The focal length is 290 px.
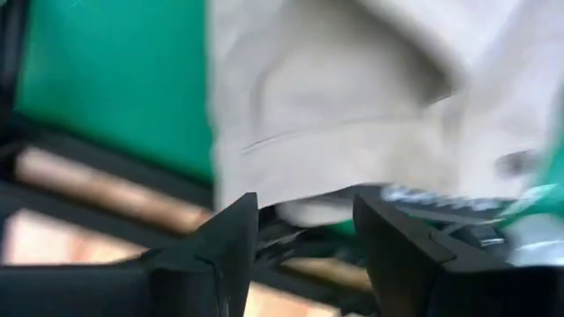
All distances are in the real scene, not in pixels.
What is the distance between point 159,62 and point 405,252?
18.6 centimetres

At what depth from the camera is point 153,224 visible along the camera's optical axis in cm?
23.1

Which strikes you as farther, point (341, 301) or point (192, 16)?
point (341, 301)

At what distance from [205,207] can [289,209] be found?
0.210 ft

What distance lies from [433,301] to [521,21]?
198mm

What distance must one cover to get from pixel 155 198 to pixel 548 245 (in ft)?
1.039

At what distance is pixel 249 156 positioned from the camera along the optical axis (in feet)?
0.658

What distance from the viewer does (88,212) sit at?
0.217 metres

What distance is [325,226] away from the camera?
23.6 cm

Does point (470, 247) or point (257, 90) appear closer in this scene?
point (470, 247)

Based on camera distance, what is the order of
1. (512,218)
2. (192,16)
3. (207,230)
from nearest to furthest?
1. (207,230)
2. (192,16)
3. (512,218)

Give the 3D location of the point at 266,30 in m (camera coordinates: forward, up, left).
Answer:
(0.179, 0.081, 0.009)

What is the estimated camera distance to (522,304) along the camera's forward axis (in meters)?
0.042

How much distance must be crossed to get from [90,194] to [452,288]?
0.797 feet

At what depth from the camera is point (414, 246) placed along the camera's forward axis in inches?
2.74

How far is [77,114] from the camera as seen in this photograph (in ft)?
0.658

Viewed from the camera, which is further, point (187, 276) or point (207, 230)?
point (207, 230)

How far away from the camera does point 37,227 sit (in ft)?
0.753

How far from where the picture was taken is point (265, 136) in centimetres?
19.8

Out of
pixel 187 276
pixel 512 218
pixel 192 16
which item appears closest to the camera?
pixel 187 276

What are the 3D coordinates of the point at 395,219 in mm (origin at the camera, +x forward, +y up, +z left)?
(80, -17, -32)

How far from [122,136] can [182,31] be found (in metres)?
0.088

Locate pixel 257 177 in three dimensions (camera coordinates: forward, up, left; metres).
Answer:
(0.202, -0.013, 0.017)
